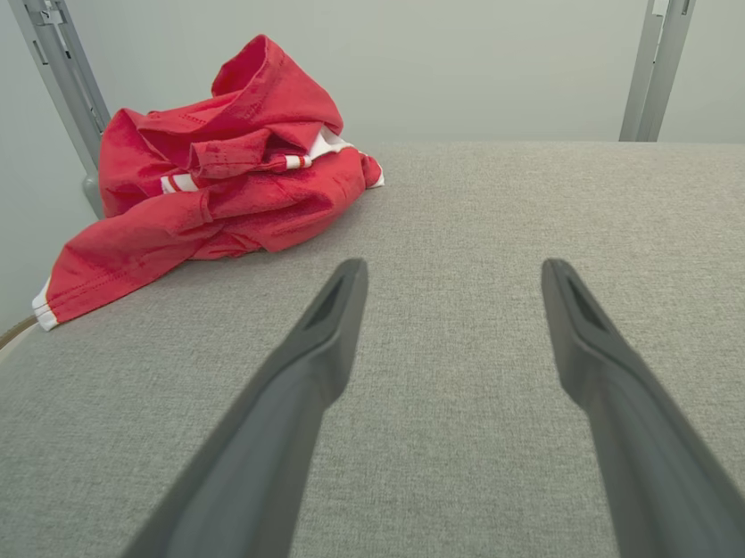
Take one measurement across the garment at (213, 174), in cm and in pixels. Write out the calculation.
Real span ≈ 22.9 cm
Opposite edges: (56, 259), (338, 108)
Span in the image = √((338 - 56)² + (259 - 108)²) = 320 px
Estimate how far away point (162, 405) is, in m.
0.233
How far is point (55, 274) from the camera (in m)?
0.298
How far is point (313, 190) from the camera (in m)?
0.298
